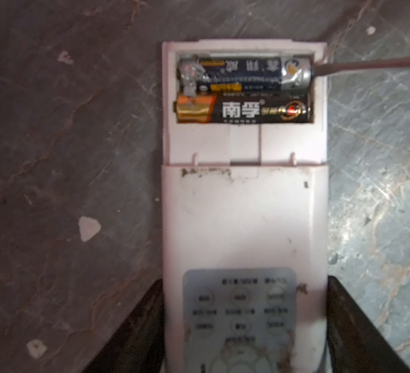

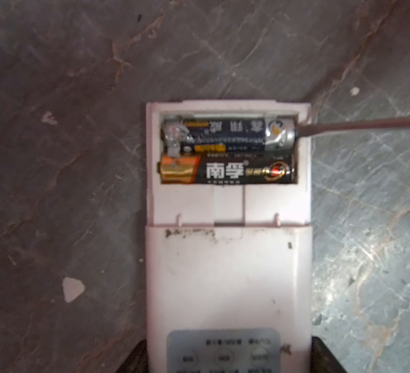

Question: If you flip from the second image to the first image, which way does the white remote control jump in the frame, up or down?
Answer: up

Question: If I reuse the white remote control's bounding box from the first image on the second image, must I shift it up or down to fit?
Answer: down

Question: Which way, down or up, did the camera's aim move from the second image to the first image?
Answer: down

